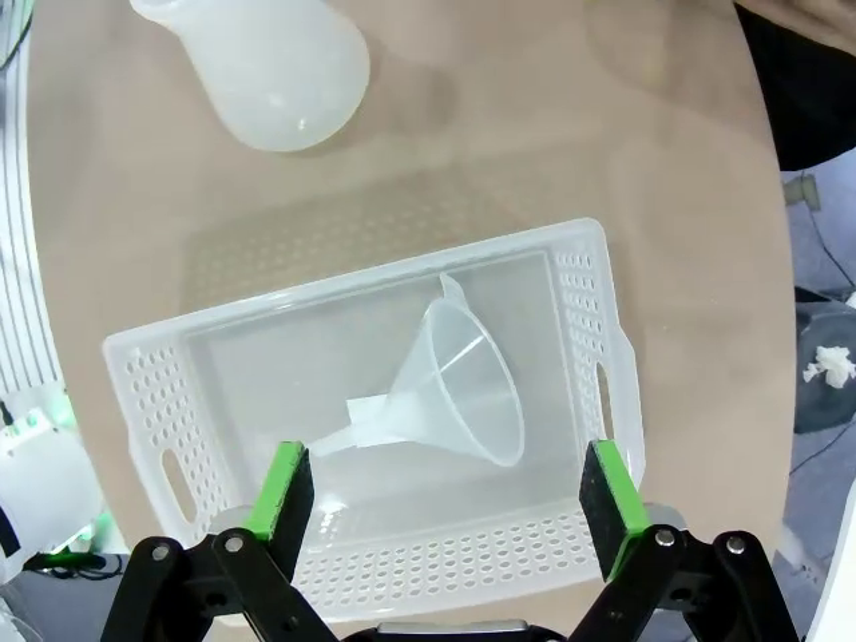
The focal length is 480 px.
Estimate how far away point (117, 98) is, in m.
0.288
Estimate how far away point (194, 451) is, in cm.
30.7
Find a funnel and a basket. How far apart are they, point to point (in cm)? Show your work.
Funnel: pixel (468, 381), depth ≈ 32.0 cm
Basket: pixel (589, 286), depth ≈ 25.1 cm
Offset in the image plane ≈ 8.4 cm
Depth offset = 32.0 − 25.1 = 6.9 cm
Straight-line distance = √(offset in the image plane² + depth offset²) = √(8.4² + 6.9²) = 10.9 cm
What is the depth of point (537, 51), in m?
0.282
